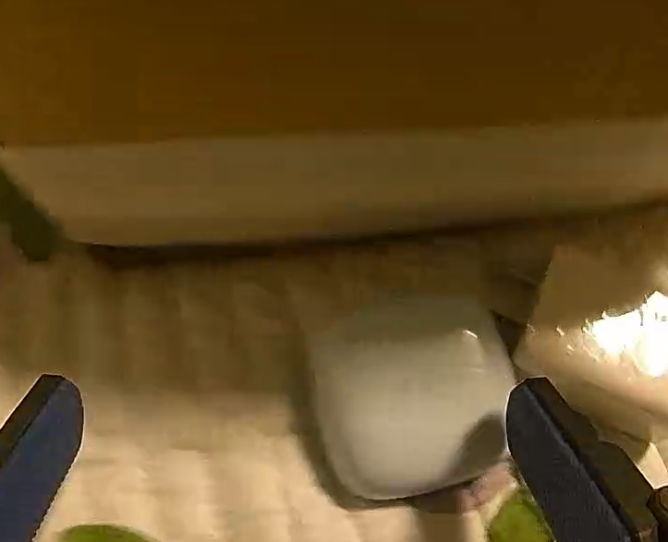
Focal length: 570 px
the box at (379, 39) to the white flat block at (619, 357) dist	10.0 centimeters
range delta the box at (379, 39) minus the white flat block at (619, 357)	-4.6 centimeters
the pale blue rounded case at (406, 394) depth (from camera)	12.9 centimeters
